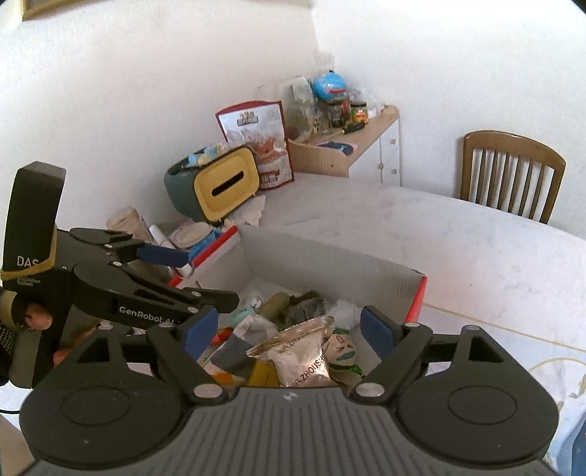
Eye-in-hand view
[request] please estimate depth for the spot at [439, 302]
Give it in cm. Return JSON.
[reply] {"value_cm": 35.2}
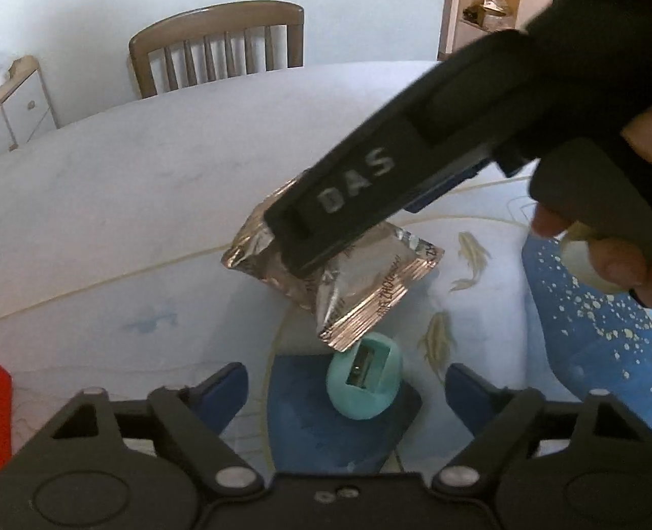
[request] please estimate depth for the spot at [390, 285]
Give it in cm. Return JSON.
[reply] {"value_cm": 18.4}
